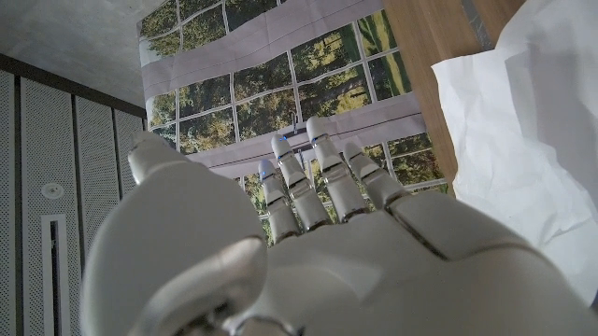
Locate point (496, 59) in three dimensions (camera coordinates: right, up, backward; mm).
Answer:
(216, 112, -223)

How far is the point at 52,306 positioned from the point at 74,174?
1.863ft

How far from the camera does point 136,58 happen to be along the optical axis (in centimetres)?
117.7

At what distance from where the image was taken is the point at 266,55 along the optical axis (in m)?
0.669

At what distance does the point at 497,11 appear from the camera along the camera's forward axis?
230 mm

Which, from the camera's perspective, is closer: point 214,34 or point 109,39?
point 214,34

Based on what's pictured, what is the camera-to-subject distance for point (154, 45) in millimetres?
817

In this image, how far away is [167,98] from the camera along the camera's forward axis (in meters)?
0.717

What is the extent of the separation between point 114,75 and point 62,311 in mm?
1141

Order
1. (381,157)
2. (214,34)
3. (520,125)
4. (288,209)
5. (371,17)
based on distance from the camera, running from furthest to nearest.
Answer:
(214,34) > (371,17) > (381,157) > (520,125) > (288,209)

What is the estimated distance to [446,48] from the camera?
13.40 inches

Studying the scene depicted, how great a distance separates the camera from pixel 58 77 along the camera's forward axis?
1139 mm

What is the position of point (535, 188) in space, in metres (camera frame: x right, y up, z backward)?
(0.273, -0.016, -0.236)

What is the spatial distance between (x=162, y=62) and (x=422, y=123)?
0.892 m

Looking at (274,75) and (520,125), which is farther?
(274,75)

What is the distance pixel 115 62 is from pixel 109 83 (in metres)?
0.193

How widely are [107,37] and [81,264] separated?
1037 mm

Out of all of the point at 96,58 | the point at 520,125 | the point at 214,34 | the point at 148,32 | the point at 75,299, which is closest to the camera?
the point at 520,125

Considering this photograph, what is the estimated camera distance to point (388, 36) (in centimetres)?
55.7

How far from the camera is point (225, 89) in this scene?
2.200 ft

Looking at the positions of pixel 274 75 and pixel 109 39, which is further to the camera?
pixel 109 39

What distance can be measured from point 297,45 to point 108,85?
1.344 m

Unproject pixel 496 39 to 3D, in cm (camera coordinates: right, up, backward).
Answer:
(23.4, 14.2, -24.1)
